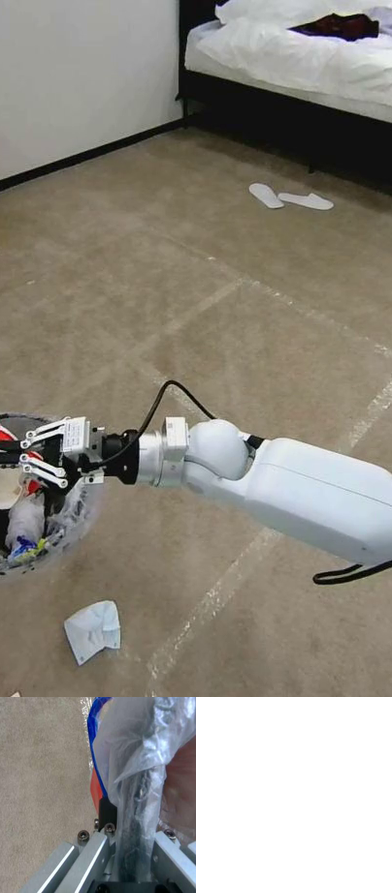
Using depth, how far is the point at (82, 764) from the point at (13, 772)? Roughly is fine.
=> Roughly 21 centimetres.
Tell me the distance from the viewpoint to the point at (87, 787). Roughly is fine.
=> Roughly 47 centimetres.
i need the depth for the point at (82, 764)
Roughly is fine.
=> Roughly 47 centimetres.
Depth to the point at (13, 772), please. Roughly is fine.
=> Roughly 41 centimetres.
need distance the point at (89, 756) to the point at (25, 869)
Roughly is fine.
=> Roughly 33 centimetres.
